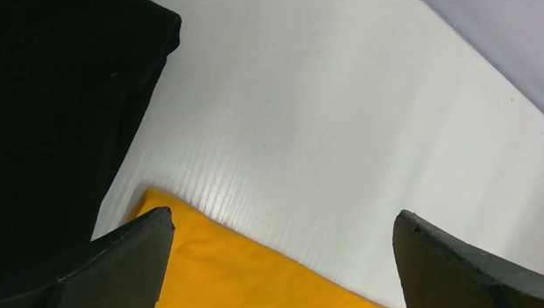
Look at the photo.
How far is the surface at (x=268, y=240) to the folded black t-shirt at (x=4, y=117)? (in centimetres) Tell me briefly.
It's about 15.1 cm.

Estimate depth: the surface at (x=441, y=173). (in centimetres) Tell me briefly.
I'd say 30.0 cm.

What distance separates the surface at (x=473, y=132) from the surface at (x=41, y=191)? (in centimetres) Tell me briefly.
Close to 30.4 cm.

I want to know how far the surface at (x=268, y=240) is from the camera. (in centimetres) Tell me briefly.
About 23.6 cm.

